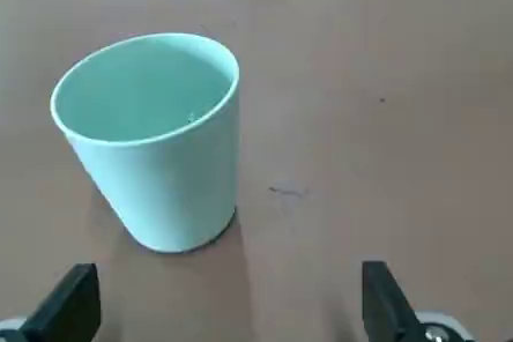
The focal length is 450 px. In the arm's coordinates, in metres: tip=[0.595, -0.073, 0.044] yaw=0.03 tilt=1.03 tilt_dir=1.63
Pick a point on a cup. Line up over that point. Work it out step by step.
Cup: at (146, 111)
Going straight down, the gripper lands at: (246, 328)
Error right in the picture ≈ -0.047 m
Error up in the picture ≈ 0.085 m
Picture right, in the arm's axes = (cos(yaw), sin(yaw)) = (cos(0.03), sin(0.03)) = (1.000, 0.030)
Picture up, in the arm's axes = (-sin(yaw), cos(yaw)) = (-0.030, 1.000)
Move = error right · picture right + error up · picture up = -0.047 · (1.000, 0.030) + 0.085 · (-0.030, 1.000) = (-0.050, 0.084) m
Goal = tip + move = (0.595, -0.073) + (-0.050, 0.084) = (0.545, 0.011) m
Length of the move = √((-0.050)² + 0.084²) = 0.098 m
Lined up before the move (within 0.02 m)? 0.098 ≥ 0.02, so no
